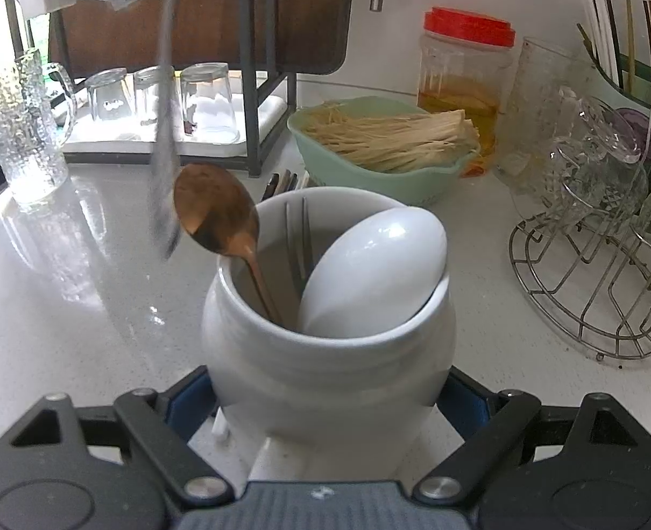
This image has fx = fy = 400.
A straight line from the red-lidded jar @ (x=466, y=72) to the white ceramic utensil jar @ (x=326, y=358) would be 34.2 cm long.
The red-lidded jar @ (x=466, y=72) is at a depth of 32.6 cm.
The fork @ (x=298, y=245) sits 12.4 cm from the camera.
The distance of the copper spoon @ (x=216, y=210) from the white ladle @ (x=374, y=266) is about 4.2 cm.
